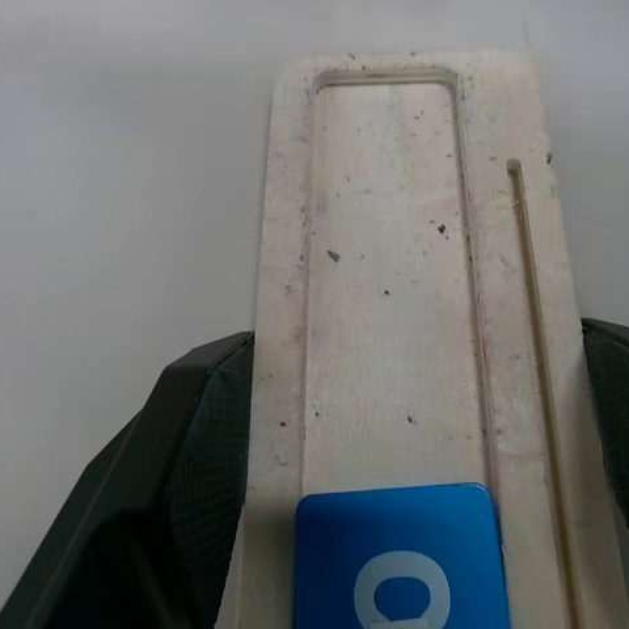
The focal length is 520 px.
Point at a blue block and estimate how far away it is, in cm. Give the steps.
Location: (408, 557)
Opposite edges: (296, 556), (501, 556)
Size in pixels = 501 - 296 = 205 px
Real size: about 3.2 cm
Depth = focal length * real size / size in pixels = 520 * 3.2 / 205 = 8.1 cm
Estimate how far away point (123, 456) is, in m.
0.065
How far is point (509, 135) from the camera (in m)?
0.109
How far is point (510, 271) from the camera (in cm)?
9.9
